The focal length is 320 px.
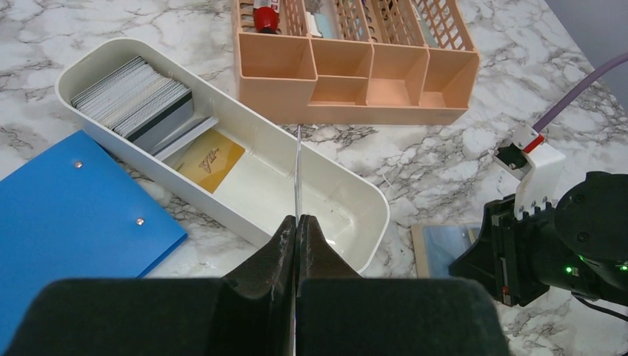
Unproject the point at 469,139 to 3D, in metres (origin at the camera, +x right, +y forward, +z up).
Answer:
(0.236, 0.494, 0.065)

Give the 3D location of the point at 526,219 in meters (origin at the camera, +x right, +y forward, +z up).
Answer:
(0.190, 0.289, -0.034)

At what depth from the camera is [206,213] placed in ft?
1.127

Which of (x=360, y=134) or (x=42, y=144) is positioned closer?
(x=42, y=144)

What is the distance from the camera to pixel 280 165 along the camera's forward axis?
38.9 cm

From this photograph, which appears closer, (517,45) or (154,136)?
(154,136)

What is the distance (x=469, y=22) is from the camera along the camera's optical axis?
2.019 ft

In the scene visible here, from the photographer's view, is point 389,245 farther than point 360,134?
No

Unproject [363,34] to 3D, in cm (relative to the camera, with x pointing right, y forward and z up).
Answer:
(6.0, 41.7, 19.2)

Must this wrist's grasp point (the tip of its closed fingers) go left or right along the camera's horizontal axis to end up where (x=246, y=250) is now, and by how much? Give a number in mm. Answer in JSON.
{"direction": "left", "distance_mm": 70}

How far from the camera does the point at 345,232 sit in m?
0.386

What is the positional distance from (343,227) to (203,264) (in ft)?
0.533

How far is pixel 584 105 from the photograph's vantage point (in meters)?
0.601

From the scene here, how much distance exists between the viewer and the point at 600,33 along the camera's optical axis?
0.674 m

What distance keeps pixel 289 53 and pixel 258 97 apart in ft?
0.237

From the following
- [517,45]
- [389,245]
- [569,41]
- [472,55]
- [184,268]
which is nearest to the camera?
[184,268]

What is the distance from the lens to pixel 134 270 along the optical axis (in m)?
0.300

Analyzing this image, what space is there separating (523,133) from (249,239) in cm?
27.9

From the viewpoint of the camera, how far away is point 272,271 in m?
0.082

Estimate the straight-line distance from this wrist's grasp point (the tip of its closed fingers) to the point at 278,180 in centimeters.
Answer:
24.4

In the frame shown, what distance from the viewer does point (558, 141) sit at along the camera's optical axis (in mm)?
544

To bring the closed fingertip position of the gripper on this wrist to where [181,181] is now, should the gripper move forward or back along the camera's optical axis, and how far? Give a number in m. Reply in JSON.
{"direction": "forward", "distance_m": 0.153}

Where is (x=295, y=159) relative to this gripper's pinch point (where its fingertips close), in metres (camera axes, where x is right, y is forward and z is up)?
(-0.018, 0.213, 0.044)

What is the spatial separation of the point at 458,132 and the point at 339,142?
200mm

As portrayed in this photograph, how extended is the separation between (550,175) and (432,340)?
328mm

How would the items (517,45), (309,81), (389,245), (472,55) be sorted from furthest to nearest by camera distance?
1. (517,45)
2. (472,55)
3. (389,245)
4. (309,81)

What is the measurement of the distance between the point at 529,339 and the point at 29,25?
28.51 inches
